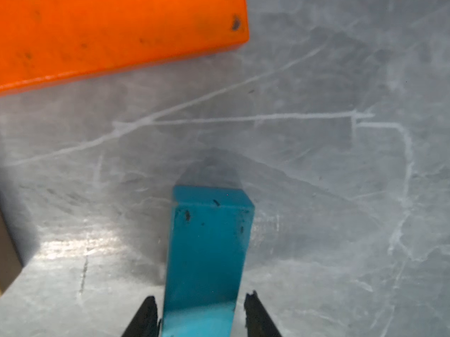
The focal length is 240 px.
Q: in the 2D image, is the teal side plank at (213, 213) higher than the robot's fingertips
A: yes
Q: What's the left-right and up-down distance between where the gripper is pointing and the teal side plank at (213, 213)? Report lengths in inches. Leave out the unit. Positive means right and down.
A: (0.1, -1.7)
